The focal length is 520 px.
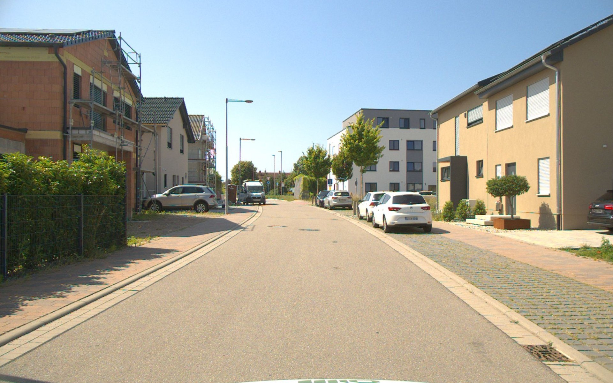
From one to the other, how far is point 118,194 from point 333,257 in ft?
17.6

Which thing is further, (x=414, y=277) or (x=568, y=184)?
(x=568, y=184)

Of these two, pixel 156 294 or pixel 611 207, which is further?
pixel 611 207

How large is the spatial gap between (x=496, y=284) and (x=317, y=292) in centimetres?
307

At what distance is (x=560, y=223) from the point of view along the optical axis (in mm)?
18345

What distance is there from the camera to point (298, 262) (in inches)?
439

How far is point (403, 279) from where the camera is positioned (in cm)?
915

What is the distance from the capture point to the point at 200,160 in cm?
4856

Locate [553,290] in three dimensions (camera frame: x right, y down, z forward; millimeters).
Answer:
(3717, 1505, 7927)

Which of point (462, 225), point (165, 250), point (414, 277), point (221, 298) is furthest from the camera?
point (462, 225)

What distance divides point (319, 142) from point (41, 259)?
152 ft

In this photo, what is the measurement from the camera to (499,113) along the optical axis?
2394 cm

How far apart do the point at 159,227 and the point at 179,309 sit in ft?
45.7

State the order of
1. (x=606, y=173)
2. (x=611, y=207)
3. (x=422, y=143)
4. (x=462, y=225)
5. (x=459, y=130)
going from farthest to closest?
1. (x=422, y=143)
2. (x=459, y=130)
3. (x=462, y=225)
4. (x=606, y=173)
5. (x=611, y=207)

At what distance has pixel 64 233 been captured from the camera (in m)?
9.88

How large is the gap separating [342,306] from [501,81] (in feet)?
60.4

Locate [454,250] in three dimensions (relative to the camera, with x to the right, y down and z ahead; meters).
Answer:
(3.68, 1.52, 13.27)

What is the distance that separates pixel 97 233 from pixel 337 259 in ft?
17.3

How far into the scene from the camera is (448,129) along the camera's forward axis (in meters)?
31.5

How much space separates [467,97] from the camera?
28052 millimetres

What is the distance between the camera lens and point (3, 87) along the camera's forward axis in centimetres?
1752

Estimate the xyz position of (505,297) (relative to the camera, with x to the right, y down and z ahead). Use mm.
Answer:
(2801, 1511, 7449)

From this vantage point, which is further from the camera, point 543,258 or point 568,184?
point 568,184
